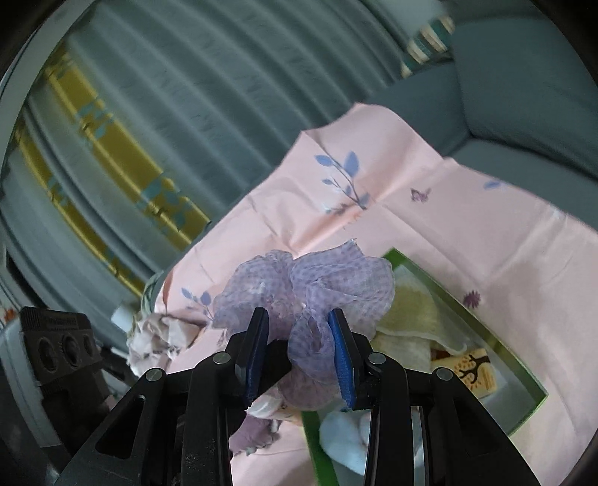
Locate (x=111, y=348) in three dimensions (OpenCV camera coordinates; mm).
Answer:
(-1212, 599, 1058)

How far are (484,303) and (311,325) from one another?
0.25 meters

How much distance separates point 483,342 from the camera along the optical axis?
0.16 meters

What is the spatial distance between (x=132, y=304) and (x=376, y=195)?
1.44 meters

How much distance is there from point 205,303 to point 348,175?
572 mm

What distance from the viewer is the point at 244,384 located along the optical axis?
0.224 feet

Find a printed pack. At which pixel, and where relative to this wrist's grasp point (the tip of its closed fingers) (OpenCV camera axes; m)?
(475, 368), offset (0.164, 0.067, 0.019)

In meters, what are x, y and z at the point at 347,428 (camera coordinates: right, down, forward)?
(0.042, 0.141, 0.149)

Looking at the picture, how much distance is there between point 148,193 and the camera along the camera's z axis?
0.91 m

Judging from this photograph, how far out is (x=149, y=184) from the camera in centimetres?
90.9

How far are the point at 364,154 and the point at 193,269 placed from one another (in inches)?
23.56

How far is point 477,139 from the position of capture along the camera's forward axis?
441mm

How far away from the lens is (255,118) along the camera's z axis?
867mm

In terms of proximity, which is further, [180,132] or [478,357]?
[180,132]

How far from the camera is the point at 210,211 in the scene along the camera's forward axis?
1050 mm

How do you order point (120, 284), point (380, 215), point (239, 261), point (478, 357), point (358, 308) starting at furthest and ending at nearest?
1. point (120, 284)
2. point (239, 261)
3. point (380, 215)
4. point (478, 357)
5. point (358, 308)

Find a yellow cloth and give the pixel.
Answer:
(411, 310)

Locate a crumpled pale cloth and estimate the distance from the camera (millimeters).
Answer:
(157, 337), 658 millimeters

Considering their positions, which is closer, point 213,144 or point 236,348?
point 236,348

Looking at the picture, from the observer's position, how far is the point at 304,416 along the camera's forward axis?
20.2 centimetres

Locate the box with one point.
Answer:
[512, 399]
